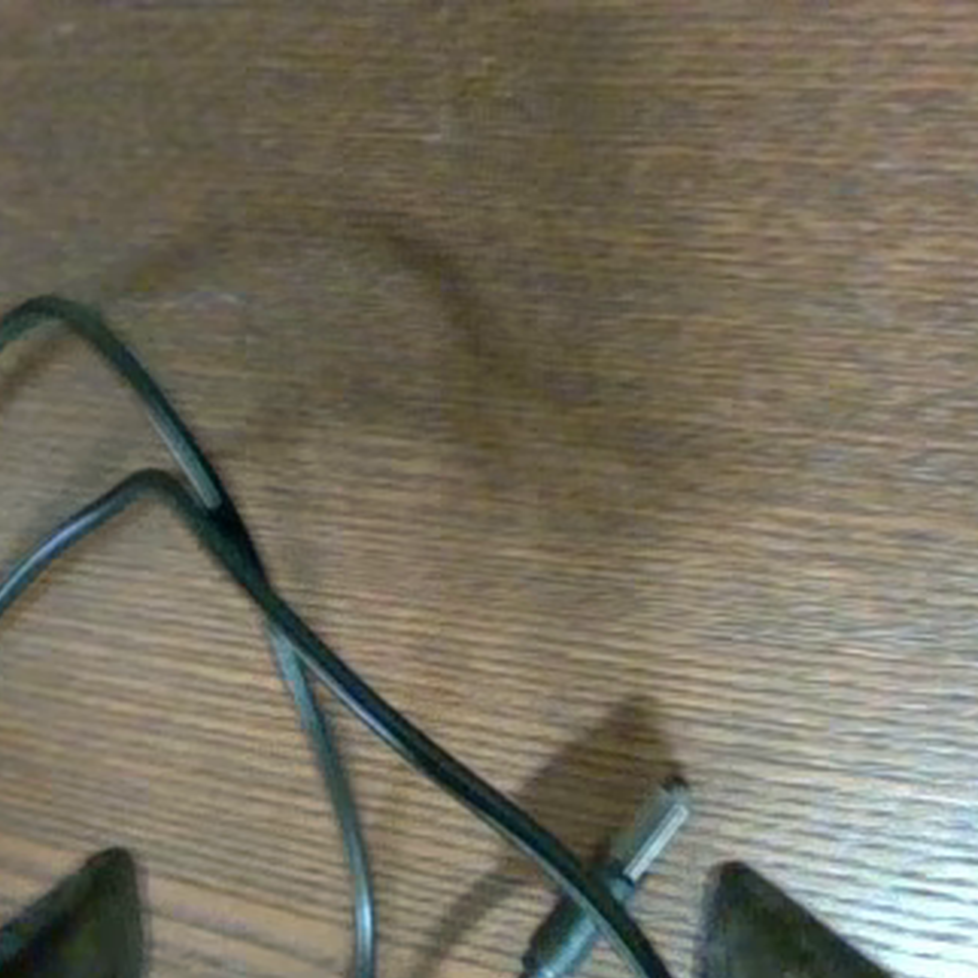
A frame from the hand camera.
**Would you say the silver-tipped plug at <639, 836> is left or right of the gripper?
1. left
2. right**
2.

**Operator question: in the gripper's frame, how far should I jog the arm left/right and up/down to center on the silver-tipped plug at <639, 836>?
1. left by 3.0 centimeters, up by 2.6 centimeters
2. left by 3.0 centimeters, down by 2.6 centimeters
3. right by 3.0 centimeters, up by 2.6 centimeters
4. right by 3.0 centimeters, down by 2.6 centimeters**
4.

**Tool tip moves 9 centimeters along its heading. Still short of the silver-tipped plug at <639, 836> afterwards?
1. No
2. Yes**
1.

